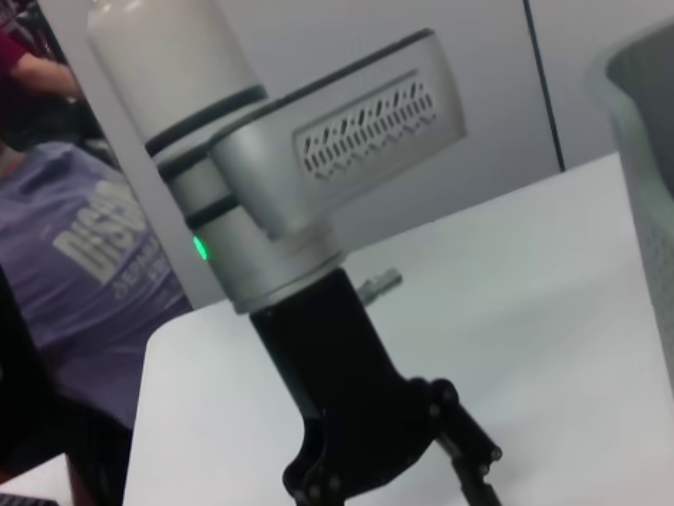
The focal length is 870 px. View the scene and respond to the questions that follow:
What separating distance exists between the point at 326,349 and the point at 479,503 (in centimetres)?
12.7

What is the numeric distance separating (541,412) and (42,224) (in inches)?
35.62

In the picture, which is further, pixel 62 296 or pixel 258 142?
pixel 62 296

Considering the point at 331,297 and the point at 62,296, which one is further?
the point at 62,296

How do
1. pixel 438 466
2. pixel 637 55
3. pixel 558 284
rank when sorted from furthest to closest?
pixel 558 284 > pixel 438 466 > pixel 637 55

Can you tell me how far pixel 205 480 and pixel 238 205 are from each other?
0.884 feet

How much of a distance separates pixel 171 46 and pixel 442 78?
10.7cm

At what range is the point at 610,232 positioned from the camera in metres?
0.635

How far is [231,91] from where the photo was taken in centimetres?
35.6

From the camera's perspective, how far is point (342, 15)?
75.2cm

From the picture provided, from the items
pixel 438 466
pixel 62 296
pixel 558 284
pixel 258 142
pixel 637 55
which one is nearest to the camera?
pixel 258 142

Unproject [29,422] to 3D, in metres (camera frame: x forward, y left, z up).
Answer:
(0.941, 0.330, -0.182)

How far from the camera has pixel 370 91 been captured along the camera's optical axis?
33.4 centimetres

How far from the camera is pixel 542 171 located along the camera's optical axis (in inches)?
32.67

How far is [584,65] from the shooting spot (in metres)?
0.781

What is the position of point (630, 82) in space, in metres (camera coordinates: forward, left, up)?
(0.414, -0.138, 0.080)

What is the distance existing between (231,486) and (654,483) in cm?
25.3

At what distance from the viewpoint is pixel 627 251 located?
1.987ft

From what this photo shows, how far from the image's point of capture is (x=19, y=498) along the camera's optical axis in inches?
36.93

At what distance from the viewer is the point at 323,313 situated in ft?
1.184

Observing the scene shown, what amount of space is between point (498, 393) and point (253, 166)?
266 millimetres

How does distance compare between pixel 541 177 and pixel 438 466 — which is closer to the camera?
pixel 438 466

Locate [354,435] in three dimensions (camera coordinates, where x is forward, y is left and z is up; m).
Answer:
(0.366, -0.008, -0.077)
